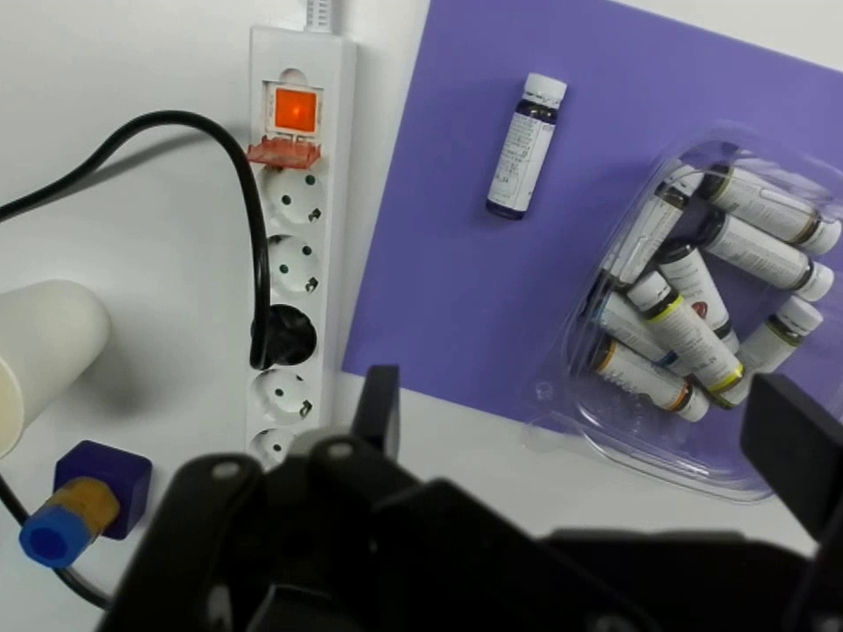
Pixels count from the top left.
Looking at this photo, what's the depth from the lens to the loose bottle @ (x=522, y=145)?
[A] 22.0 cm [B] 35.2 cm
B
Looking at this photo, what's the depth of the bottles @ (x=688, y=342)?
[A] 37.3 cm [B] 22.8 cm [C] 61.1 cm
A
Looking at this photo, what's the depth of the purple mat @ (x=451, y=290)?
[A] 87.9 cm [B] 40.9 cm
B
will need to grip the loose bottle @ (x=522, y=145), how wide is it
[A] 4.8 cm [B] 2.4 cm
B
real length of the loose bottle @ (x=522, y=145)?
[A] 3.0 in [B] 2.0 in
A
